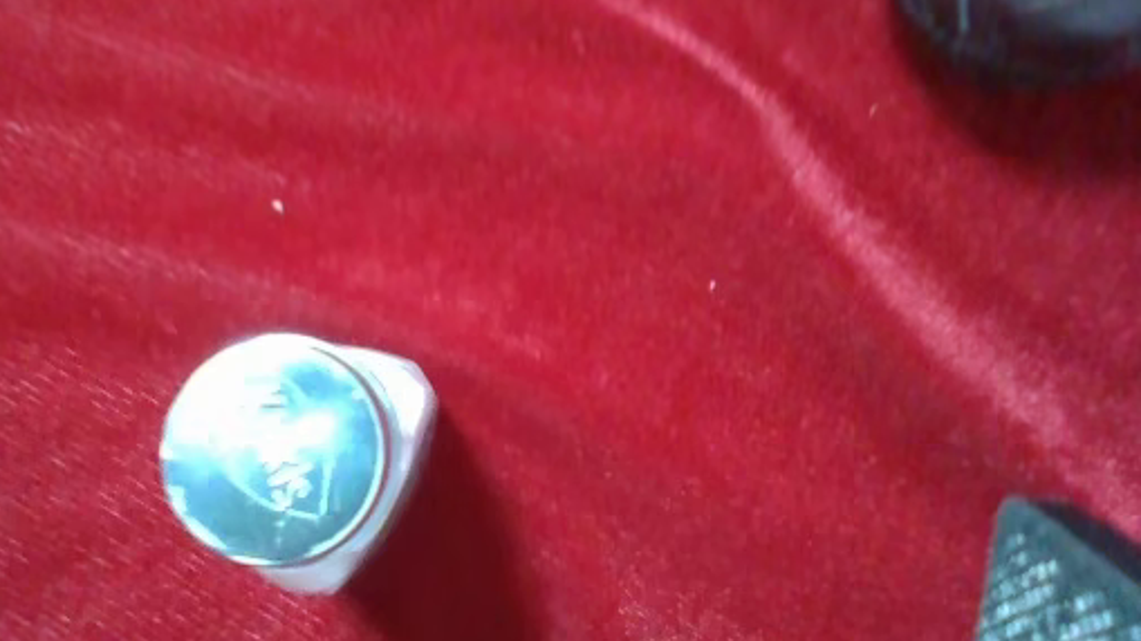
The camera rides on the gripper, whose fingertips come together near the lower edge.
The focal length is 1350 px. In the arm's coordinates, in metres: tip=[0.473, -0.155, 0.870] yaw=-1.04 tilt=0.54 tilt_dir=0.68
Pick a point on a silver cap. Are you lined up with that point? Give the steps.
Silver cap: pixel (276, 438)
Spot straight below the gripper: (505, 536)
Offset right in the image ≈ -0.029 m
Offset up in the image ≈ 0.017 m
Image right, in the arm's axes = (cos(yaw), sin(yaw)) = (cos(-1.04), sin(-1.04)) = (0.506, -0.862)
Image up, in the arm's axes = (-sin(yaw), cos(yaw)) = (0.862, 0.506)
Move = offset right × image right + offset up × image up = -0.029 × (0.506, -0.862) + 0.017 × (0.862, 0.506) = (0.000, 0.034) m
New position = tip + move = (0.473, -0.155) + (0.000, 0.034) = (0.473, -0.121) m
Distance to move = √(0.000² + 0.034²) = 0.034 m
Lined up (within 0.02 m)? 0.034 ≥ 0.02, so no
